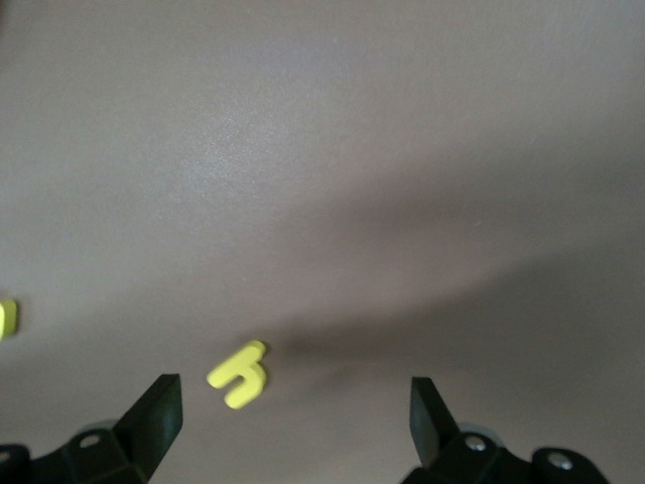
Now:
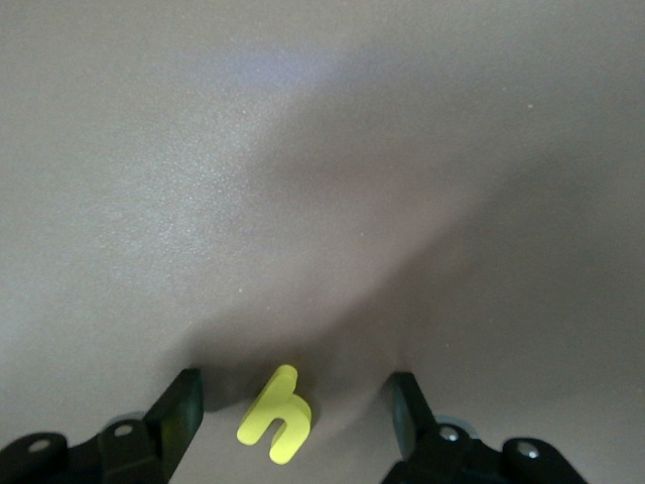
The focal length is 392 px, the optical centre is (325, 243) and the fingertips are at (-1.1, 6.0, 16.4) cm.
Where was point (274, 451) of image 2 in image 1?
[231, 398]
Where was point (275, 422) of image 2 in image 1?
[237, 377]
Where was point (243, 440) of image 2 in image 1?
[211, 383]
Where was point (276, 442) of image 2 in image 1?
[235, 392]
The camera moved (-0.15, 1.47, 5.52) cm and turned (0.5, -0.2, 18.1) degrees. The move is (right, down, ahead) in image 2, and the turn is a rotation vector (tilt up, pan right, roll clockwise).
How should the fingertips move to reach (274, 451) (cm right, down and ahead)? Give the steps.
Match in image 1: (231, 398)
Lens distortion: small
Without the rotation = (231, 398) rotated by (-0.5, 0.2, -18.1) degrees = (286, 423)
Disparity in y = 423 - 451 = -28 px
Pixels from centre = 423 - 243 = 180 px
Depth = (focal length × move down - pixels from centre × move ahead) / disparity = (392 × 1.47 - 180 × 5.52) / (-28) = (576.24 - 993.6) / (-28) = -417.36 / (-28) = 14.9 cm
Right of the camera = (x - centre x) × depth / focal length = (274 - 325) × 14.9 / 392 = -1.9 cm
Down from the camera = (y - centre y) × depth / focal length = (451 - 243) × 14.9 / 392 = 7.9 cm
From the fingertips = (right, down, depth) - fingertips = (-1.9, 7.9, 14.9) - (-1.1, 6.0, 16.4) = (-0.8, 1.9, -1.5) cm
Between the fingers? no
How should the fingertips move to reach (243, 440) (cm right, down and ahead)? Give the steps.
Match in image 1: (211, 383)
Lens distortion: small
Without the rotation = (211, 383) rotated by (-0.5, 0.2, -18.1) degrees = (262, 415)
Disparity in y = 415 - 440 = -25 px
Pixels from centre = 415 - 243 = 172 px
Depth = (focal length × move down - pixels from centre × move ahead) / disparity = (392 × 1.47 - 172 × 5.52) / (-25) = (576.24 - 949.44) / (-25) = -373.2 / (-25) = 14.9 cm
Right of the camera = (x - centre x) × depth / focal length = (243 - 325) × 14.9 / 392 = -3.1 cm
Down from the camera = (y - centre y) × depth / focal length = (440 - 243) × 14.9 / 392 = 7.5 cm
From the fingertips = (right, down, depth) - fingertips = (-3.1, 7.5, 14.9) - (-1.1, 6.0, 16.4) = (-2.0, 1.5, -1.5) cm
Between the fingers? maybe
